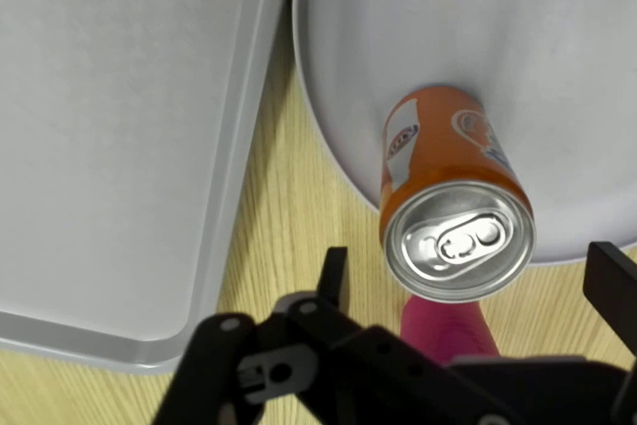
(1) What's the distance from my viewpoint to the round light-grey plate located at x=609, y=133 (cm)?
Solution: 24.4 centimeters.
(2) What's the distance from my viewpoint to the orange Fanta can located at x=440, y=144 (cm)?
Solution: 17.0 centimeters.
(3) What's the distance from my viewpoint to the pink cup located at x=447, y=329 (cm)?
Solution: 27.0 centimeters.
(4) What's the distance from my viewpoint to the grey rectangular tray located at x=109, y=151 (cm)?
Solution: 24.8 centimeters.
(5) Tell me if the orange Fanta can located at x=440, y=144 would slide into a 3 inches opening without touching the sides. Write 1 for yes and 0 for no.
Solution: 1
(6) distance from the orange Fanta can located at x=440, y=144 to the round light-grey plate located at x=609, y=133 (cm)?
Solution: 12.8 centimeters.
